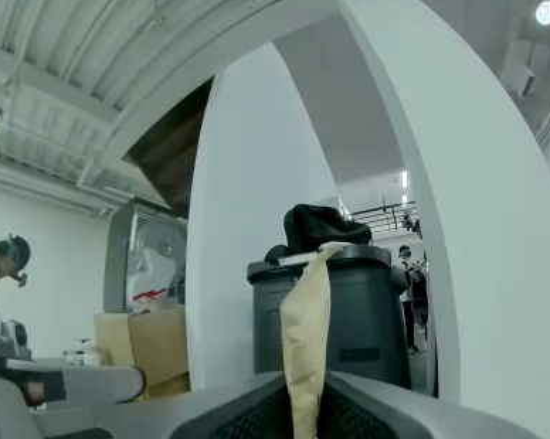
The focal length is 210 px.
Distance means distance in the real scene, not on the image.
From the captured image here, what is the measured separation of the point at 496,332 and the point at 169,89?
6.468 feet

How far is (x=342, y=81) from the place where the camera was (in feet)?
12.61

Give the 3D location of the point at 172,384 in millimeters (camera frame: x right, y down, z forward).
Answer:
(-419, 600, 639)

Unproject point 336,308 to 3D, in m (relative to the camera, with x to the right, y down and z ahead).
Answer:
(0.178, 0.258, 0.570)

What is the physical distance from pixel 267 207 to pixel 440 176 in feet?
3.71

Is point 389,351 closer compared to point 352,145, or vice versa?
point 389,351

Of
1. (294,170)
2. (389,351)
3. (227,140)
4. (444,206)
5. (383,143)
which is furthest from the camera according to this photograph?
(383,143)

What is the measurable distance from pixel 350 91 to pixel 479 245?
4791mm

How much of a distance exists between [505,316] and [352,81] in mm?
4786

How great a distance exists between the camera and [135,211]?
58.53 inches

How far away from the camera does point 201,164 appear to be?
1.01 metres

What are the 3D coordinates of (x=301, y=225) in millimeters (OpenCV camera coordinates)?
(93, 22, 764)

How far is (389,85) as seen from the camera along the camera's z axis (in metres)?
0.41

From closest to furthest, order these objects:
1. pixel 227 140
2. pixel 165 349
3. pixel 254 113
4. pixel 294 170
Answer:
1. pixel 165 349
2. pixel 227 140
3. pixel 254 113
4. pixel 294 170

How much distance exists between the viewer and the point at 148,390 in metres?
0.57

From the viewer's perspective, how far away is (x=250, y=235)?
1126 millimetres

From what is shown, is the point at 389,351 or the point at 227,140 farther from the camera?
the point at 227,140

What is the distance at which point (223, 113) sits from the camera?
1.17 meters

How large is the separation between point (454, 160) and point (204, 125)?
1161mm

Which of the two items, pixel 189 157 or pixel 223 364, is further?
pixel 189 157

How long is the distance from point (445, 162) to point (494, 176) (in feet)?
0.24

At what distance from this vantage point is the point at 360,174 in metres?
6.00

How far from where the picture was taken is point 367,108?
4.24 m
